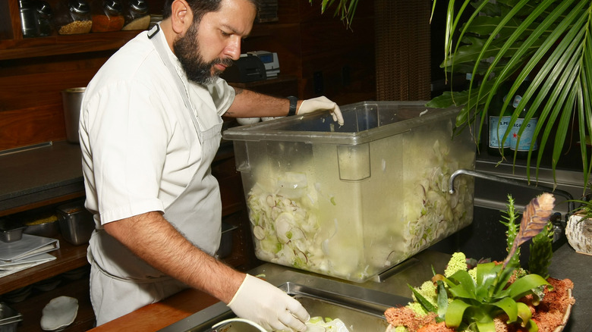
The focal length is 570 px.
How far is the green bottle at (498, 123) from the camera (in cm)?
182.8
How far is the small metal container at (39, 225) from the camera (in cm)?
206.1
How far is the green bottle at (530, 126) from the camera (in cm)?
175.1
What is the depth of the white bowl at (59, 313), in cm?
199.3
